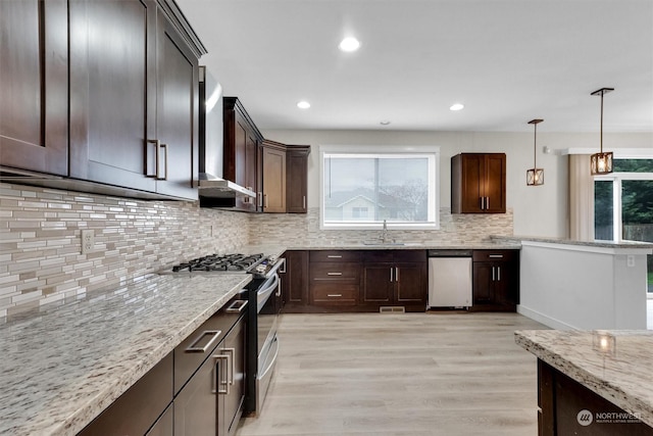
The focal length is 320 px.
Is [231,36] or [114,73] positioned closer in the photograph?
[114,73]

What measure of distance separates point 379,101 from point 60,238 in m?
3.22

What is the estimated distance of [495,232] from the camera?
494 cm

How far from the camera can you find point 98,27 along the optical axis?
1.01 meters

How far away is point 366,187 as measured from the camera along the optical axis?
5.04m

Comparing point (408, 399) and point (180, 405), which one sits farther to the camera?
point (408, 399)

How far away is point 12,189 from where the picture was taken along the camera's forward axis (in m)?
1.11

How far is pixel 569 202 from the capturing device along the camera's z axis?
4.94 metres

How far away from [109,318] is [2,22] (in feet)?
2.77

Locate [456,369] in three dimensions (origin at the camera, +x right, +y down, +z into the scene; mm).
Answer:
(1069, 1241, 2645)

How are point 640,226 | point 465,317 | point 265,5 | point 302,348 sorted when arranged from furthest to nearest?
point 640,226 → point 465,317 → point 302,348 → point 265,5

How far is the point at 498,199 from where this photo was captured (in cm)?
459

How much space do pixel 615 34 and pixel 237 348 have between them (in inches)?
132

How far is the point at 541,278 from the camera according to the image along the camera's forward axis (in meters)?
3.91

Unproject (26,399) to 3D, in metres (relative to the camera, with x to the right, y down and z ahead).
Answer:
(-0.53, 0.32, 0.57)

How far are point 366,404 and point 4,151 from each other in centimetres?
222

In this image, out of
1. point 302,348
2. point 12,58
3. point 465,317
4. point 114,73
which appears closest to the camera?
point 12,58

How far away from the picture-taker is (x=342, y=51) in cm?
257

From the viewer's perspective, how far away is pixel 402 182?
5059 mm

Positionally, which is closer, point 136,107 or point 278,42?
point 136,107

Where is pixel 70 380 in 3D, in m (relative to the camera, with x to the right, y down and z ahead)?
(-0.51, 0.32, 0.64)

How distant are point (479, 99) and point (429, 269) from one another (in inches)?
84.7

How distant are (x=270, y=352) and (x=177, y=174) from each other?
4.73 feet
